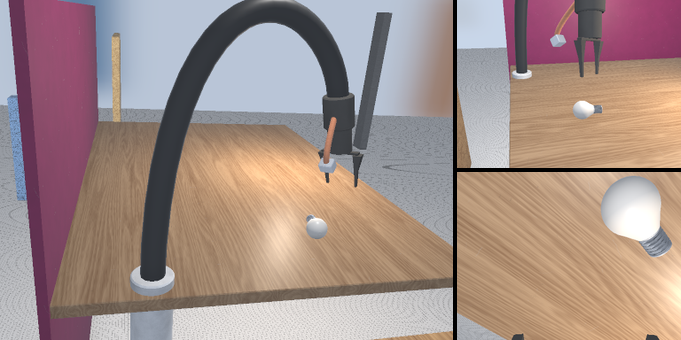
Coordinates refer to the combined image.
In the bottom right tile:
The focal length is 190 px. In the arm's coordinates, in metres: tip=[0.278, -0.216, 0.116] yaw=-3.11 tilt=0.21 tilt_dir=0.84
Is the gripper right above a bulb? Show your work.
Bulb: at (635, 213)
Spot straight below the gripper: (594, 228)
Offset right in the image ≈ 0.032 m
Offset up in the image ≈ 0.040 m
Image right, in the arm's axes = (cos(yaw), sin(yaw)) = (cos(-3.11), sin(-3.11)) = (-1.000, -0.032)
Image up, in the arm's axes = (-sin(yaw), cos(yaw)) = (0.032, -1.000)
Move = offset right * image right + offset up * image up = 0.032 * (-1.000, -0.032) + 0.040 * (0.032, -1.000) = (-0.031, -0.041) m
Goal = tip + move = (0.278, -0.216) + (-0.031, -0.041) = (0.247, -0.257) m
Distance to move = sqrt((-0.031)^2 + (-0.041)^2) = 0.051 m
Lined up (within 0.02 m)? 0.051 >= 0.02, so no
